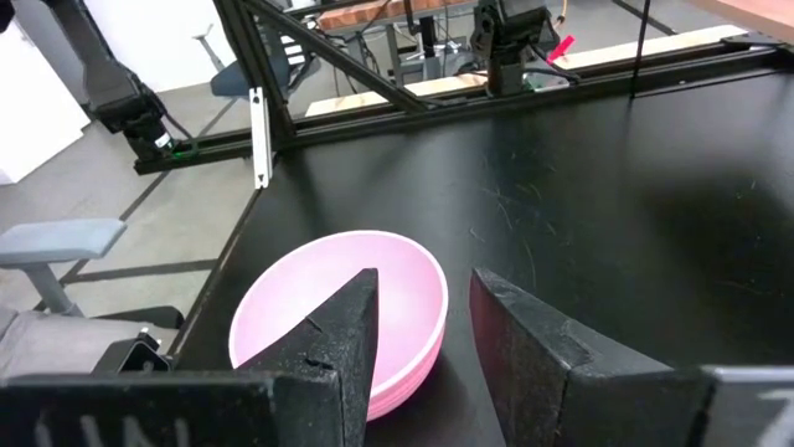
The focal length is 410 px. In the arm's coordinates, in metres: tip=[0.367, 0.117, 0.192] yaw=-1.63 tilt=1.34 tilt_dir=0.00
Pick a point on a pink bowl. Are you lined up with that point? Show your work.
Pink bowl: pixel (403, 308)
Going straight down, the gripper lands: below the image
Error right in the image: about -0.040 m
Error up in the image: about 0.146 m
Image right, in the arm's axes = (cos(yaw), sin(yaw)) = (cos(-1.63), sin(-1.63)) = (-0.059, -0.998)
Image up, in the arm's axes = (-sin(yaw), cos(yaw)) = (0.998, -0.059)
Move = error right * image right + error up * image up = -0.040 * (-0.059, -0.998) + 0.146 * (0.998, -0.059) = (0.148, 0.031) m
Target = tip + move = (0.367, 0.117) + (0.148, 0.031) = (0.515, 0.148) m
Distance to move = sqrt(0.148^2 + 0.031^2) = 0.151 m
Lined up (within 0.02 m)? 0.151 >= 0.02, so no
